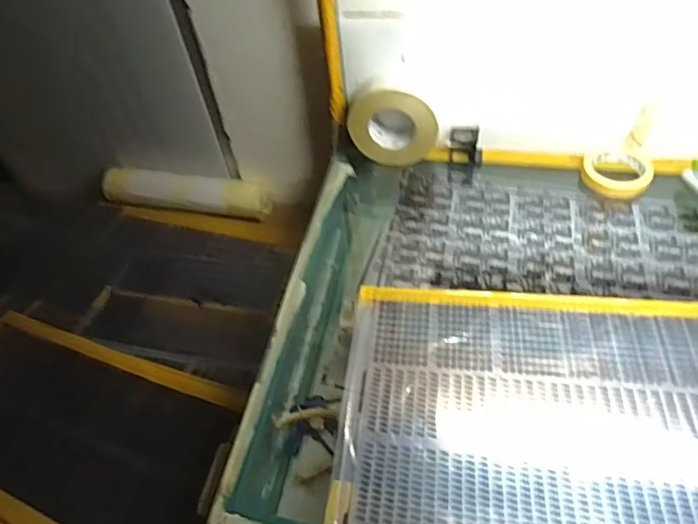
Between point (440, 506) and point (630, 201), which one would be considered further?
point (630, 201)

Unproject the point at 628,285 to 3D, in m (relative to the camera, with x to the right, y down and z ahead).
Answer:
(0.375, 0.031, 0.664)

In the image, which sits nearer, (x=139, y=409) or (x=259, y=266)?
(x=139, y=409)

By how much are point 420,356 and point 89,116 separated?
0.963 metres

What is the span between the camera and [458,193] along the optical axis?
2.653ft

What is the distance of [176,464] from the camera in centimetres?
97.3

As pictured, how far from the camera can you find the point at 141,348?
36.82 inches

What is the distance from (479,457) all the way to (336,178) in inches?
20.16

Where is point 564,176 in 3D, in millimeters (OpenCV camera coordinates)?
(368, -146, 848)

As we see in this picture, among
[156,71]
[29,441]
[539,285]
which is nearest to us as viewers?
[539,285]

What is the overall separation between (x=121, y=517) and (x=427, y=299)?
2.446 ft

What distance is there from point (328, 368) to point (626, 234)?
0.486 m

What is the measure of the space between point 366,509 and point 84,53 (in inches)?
39.94

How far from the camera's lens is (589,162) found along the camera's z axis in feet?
2.632

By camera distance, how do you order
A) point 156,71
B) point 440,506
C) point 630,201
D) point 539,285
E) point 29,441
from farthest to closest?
point 156,71, point 29,441, point 630,201, point 539,285, point 440,506

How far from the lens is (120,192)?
1.165 metres

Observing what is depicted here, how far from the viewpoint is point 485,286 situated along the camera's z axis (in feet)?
2.226

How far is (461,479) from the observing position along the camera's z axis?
51.7 cm

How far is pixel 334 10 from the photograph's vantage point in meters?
0.718

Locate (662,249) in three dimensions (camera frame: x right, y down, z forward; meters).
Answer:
(0.441, -0.017, 0.697)

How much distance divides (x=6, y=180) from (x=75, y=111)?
18.62 inches

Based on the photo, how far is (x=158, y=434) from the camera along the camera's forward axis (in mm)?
948

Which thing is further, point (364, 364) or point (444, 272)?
point (444, 272)
